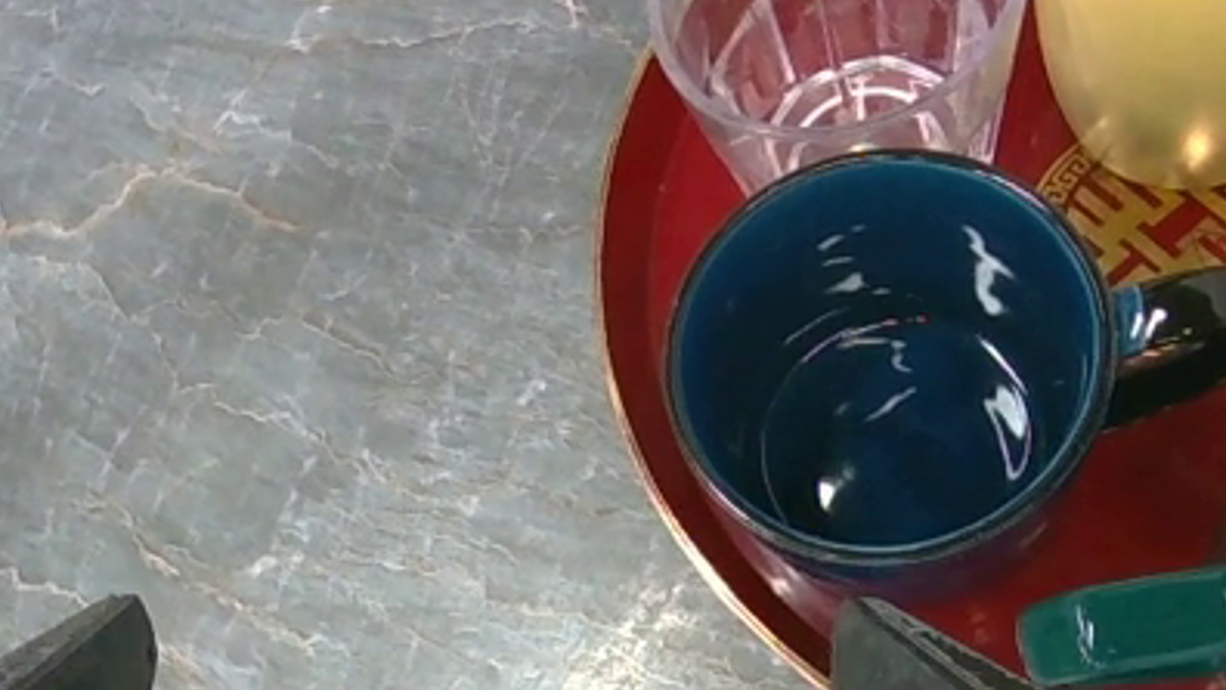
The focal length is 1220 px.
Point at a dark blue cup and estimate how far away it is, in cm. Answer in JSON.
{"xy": [905, 348], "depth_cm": 31.4}
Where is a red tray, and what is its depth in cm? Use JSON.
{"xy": [1153, 502], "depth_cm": 29.4}
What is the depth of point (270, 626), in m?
0.381
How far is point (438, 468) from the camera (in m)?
0.375
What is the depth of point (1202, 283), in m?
0.234
